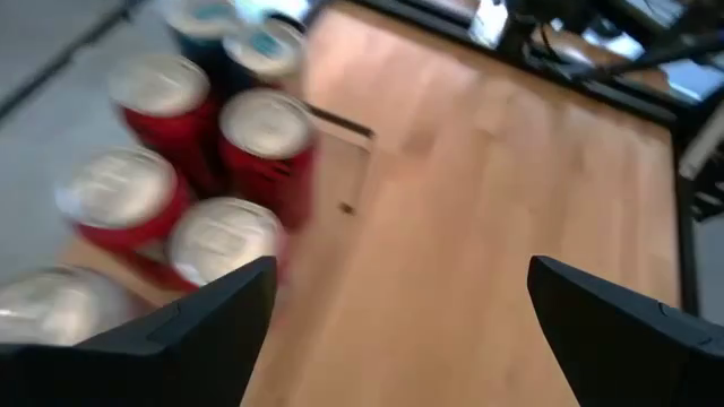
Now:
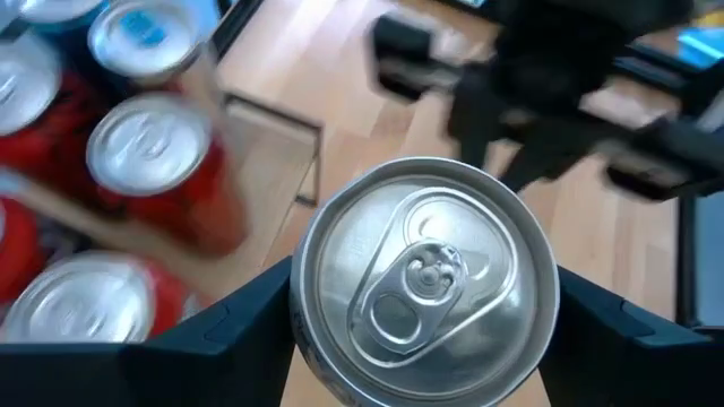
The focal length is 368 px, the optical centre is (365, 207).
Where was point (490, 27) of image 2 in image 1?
[501, 66]
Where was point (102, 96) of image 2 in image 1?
[220, 94]
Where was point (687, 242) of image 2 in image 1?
[687, 255]
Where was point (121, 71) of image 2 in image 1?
[249, 72]
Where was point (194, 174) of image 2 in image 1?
[300, 147]
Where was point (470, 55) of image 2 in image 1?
[484, 89]
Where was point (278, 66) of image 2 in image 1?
[318, 93]
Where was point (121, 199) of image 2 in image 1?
[246, 163]
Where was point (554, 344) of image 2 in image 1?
on the gripper
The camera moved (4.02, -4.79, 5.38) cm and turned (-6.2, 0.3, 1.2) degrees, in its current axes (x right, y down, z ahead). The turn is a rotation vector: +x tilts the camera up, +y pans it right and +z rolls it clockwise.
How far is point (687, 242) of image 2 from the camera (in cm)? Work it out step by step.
In image 1: (687, 255)
Lens distortion: small
Corrected for the turn = (687, 255) rotated by (6.2, -0.3, -1.2) degrees = (682, 208)
Shift in y = 208 − 242 = -34 px
Pixels from centre = 208 − 207 = 1 px
Depth = (focal length × move down − pixels from centre × move ahead) ÷ shift = (368 × (-4.79) − 1 × 5.38) ÷ (-34) = (-1762.72 − 5.38) ÷ (-34) = -1768.1 ÷ (-34) = 52.0 cm
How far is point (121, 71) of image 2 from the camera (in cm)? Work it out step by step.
In image 1: (249, 72)
Lens distortion: small
Corrected for the turn = (249, 72) rotated by (6.2, -0.3, -1.2) degrees = (238, 27)
Shift in x = 238 − 121 = 117 px
Pixels from centre = 238 − 365 = -127 px
Depth = (focal length × move right − pixels from centre × move ahead) ÷ shift = (368 × 4.02 − (-127) × 5.38) ÷ 117 = (1479.36 − (-683.26)) ÷ 117 = 2162.62 ÷ 117 = 18.5 cm
